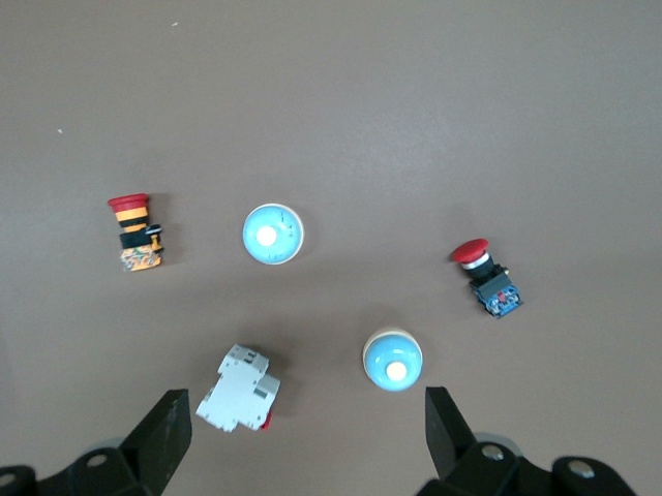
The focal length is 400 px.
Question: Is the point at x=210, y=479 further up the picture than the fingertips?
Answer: No.

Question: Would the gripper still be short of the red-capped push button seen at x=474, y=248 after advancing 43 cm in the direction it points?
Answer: No.

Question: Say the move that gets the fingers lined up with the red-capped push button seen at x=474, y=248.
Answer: Aligning the claw with the red-capped push button seen at x=474, y=248 in the end effector's frame takes 15.4 cm right and 3.3 cm up.

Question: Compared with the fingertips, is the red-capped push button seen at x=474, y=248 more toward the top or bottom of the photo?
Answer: The red-capped push button seen at x=474, y=248 is closer to the top edge than the fingertips.

